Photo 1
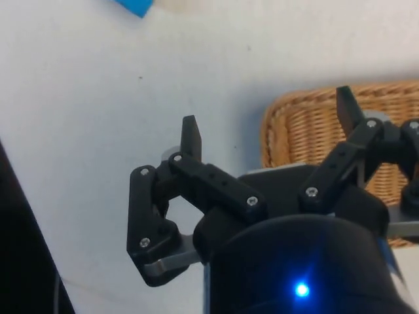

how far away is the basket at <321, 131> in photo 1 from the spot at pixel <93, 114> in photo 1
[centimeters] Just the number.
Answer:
24.5
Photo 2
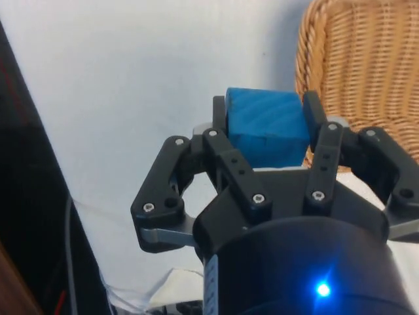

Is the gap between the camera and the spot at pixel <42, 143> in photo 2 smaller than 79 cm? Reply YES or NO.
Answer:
NO
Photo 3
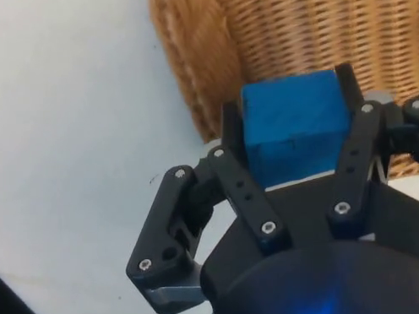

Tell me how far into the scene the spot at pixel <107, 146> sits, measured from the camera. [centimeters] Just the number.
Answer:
43.5
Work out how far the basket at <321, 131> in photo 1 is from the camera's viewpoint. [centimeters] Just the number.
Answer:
41.8
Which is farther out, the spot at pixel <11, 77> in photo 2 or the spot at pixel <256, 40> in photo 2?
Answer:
spot at pixel <11, 77> in photo 2
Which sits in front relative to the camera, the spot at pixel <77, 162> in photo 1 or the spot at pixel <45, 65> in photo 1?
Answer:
spot at pixel <45, 65> in photo 1
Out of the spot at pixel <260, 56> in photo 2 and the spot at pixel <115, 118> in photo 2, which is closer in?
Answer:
spot at pixel <260, 56> in photo 2
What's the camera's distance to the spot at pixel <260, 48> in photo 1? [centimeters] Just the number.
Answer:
38.6
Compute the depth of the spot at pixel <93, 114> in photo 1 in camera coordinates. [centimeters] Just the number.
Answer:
43.6
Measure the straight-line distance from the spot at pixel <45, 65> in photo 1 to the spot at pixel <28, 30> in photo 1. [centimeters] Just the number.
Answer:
3.6
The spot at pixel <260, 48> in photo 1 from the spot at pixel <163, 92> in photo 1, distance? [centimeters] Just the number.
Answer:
10.9
